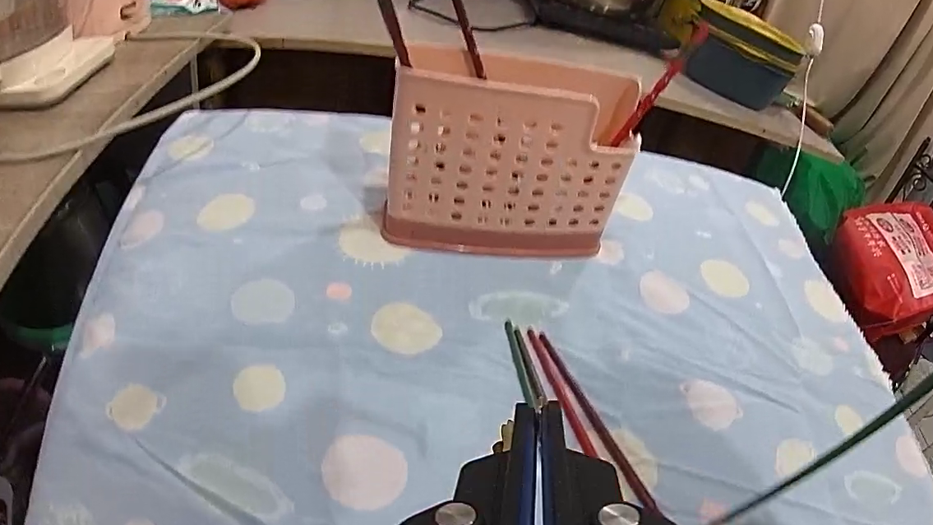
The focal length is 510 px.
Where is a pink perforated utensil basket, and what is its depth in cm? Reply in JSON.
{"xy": [498, 164], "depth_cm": 35.0}
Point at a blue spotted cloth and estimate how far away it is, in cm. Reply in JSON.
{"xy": [274, 376], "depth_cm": 27.9}
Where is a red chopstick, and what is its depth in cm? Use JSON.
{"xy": [704, 30], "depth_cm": 36.1}
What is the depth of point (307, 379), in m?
0.28
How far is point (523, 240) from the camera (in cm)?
40.6
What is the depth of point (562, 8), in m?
0.79
